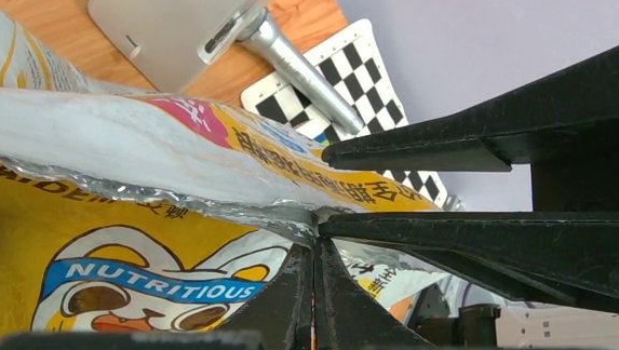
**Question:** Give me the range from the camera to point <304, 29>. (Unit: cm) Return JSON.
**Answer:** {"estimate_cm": 63.5}

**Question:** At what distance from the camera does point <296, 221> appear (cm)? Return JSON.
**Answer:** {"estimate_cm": 14.4}

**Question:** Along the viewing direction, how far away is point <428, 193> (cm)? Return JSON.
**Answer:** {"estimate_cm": 78.4}

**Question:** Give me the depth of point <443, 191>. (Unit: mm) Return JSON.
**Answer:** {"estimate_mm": 827}

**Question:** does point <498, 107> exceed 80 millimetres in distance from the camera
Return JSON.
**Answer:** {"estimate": true}

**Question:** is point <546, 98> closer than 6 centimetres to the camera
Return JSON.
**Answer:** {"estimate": false}

